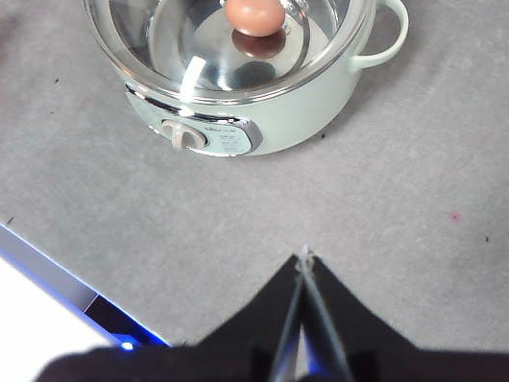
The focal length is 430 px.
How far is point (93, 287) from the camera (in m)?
0.419
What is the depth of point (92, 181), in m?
0.447
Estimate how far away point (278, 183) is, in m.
0.448
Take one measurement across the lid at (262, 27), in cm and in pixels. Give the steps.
Physical size ≈ 20.9 cm
Opposite edges: (93, 27), (358, 27)
Size in pixels = 358 − 93 = 265 px
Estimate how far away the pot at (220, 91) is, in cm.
33.9
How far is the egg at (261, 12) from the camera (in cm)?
37.9
